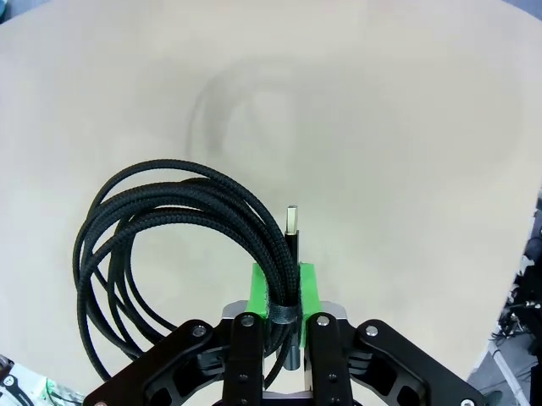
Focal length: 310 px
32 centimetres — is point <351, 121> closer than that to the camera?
yes

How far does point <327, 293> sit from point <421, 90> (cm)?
About 20.9 centimetres, straight-line.

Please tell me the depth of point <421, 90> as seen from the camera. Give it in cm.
About 22.6 centimetres from the camera.

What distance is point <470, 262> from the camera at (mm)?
271 millimetres, roughly.

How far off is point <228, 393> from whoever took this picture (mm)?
Looks like 75 millimetres.

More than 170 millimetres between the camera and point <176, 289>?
yes

